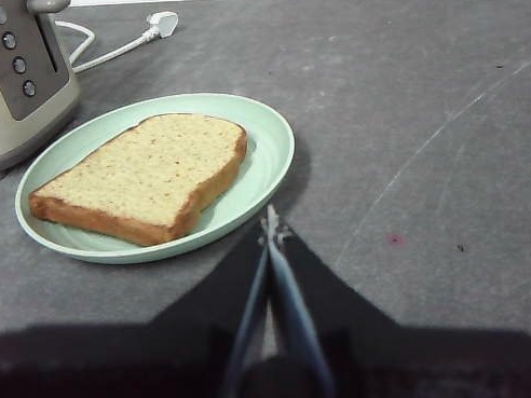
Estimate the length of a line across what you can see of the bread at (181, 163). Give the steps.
Physical span ≈ 13.6 cm
Opposite edges: (86, 228), (239, 125)
Span in pixels = √((239 - 86)² + (228 - 125)²) = 184 px
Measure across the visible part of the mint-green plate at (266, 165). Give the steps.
Physical span ≈ 19.0 cm
Opposite edges: (20, 222), (293, 136)
Span in pixels = √((293 - 20)² + (222 - 136)²) = 286 px
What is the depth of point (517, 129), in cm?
37.2
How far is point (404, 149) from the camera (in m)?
0.370
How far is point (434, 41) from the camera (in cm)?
53.2
